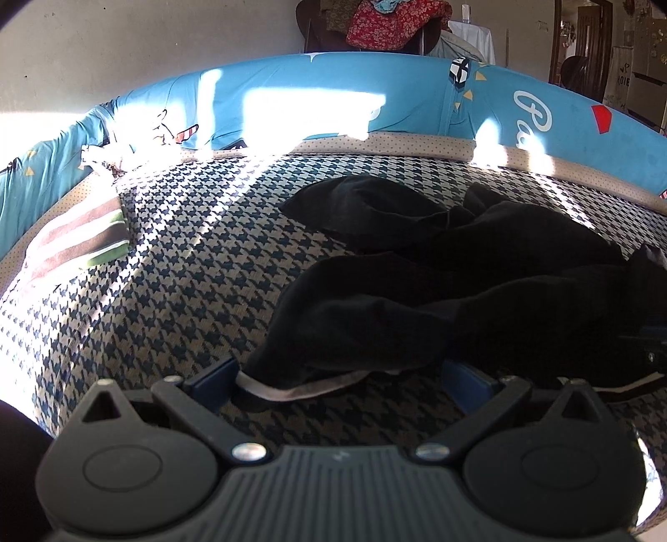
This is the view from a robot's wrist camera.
please estimate depth for the spot at pixel column 287, row 71
Measure in cm.
Roughly 43.2 cm.
how far is it the spot at pixel column 189, row 360 to the spot at pixel column 221, row 184
Measure in cm.
Estimated: 29.0 cm.
Which would the camera see as farther away: the spot at pixel column 221, row 184 or the spot at pixel column 422, row 219?
The spot at pixel column 221, row 184 is further.
Please give distance of the spot at pixel column 345, row 114 from the spot at pixel column 371, row 59. Measure in cm.
My estimate is 11.5 cm.
Tell me which of the spot at pixel column 189, row 360 and the spot at pixel column 345, row 114 is more distant from the lens.
I think the spot at pixel column 345, row 114.
Please report the distance between the lens and the spot at pixel column 371, row 59. Measure in cm.
Close to 41.4 cm.
Find the distance between the spot at pixel column 153, row 421 and the camera. Measure in cm.
The spot at pixel column 153, row 421 sits about 7.7 cm away.
